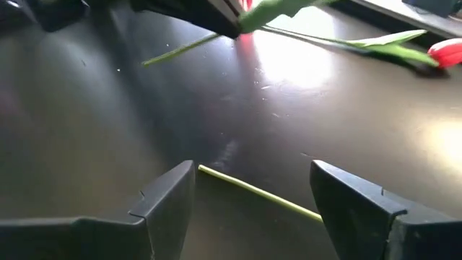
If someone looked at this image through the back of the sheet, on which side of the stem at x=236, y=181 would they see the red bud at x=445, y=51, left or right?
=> left
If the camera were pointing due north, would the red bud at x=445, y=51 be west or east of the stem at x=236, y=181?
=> east
